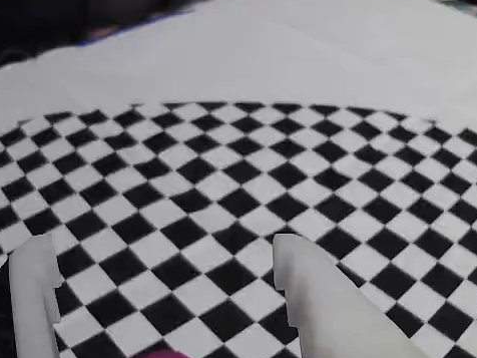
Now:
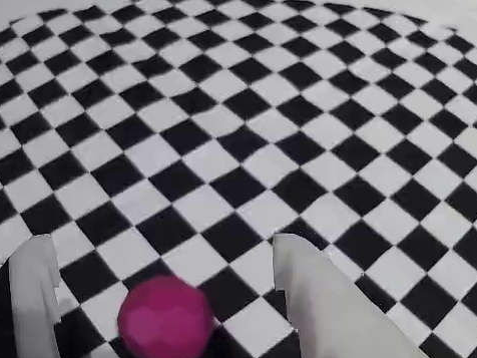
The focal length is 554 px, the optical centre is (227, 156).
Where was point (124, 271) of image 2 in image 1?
[131, 349]
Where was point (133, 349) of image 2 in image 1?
out of view
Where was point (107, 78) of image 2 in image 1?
[111, 179]
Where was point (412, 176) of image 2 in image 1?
[390, 261]
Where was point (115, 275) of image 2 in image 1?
[123, 352]
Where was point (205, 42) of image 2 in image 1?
[201, 146]
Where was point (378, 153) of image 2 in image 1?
[359, 243]
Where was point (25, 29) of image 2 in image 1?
[33, 130]
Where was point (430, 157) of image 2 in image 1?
[407, 243]
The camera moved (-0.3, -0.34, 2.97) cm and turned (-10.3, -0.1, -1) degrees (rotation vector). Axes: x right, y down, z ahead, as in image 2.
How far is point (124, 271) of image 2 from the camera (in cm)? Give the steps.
In image 1: (131, 349)
Lens distortion: too large to triangulate
Estimated depth ≈ 22.3 cm
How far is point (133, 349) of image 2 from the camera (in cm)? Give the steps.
In image 1: out of view, so can't triangulate
Estimated depth ≈ 17.6 cm
